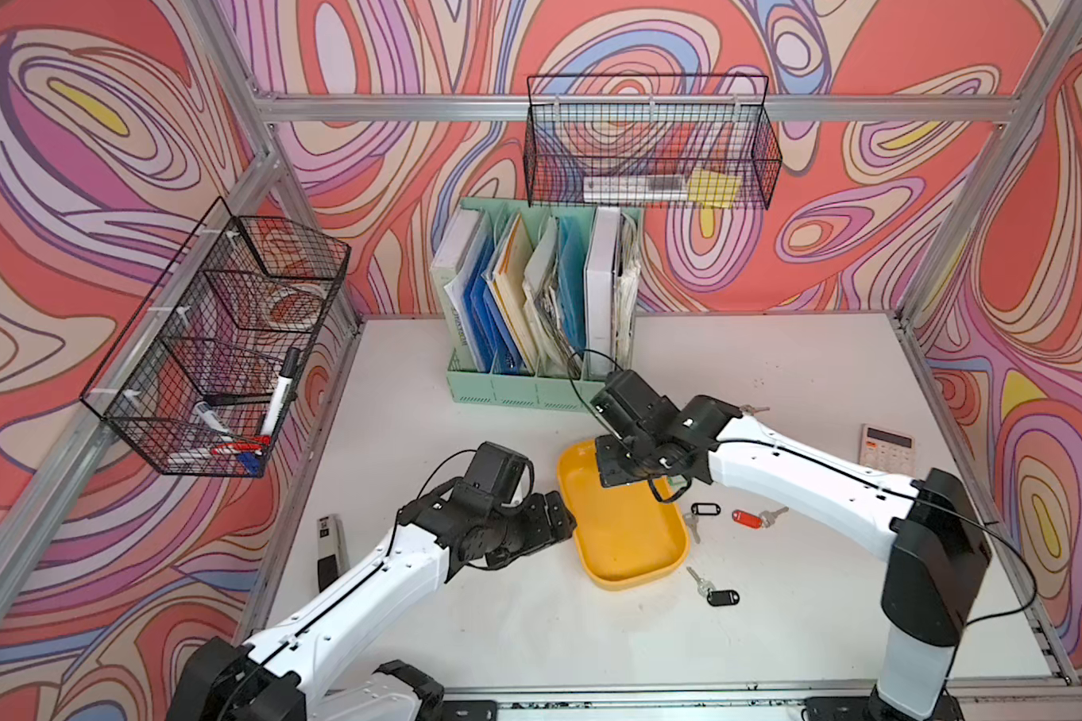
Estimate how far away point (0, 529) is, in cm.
53.5
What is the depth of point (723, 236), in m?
1.131
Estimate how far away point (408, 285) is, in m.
1.205
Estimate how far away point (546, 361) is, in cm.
106.4
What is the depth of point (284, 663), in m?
0.430
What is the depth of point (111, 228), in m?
0.667
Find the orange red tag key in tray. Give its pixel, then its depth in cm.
(754, 522), 92.9 cm
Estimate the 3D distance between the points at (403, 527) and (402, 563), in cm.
4.5
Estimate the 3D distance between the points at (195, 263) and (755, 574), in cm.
90.0
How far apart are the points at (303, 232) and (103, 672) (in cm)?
58.3
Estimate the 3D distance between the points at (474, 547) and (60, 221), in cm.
54.3
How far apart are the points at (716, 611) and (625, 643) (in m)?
0.140
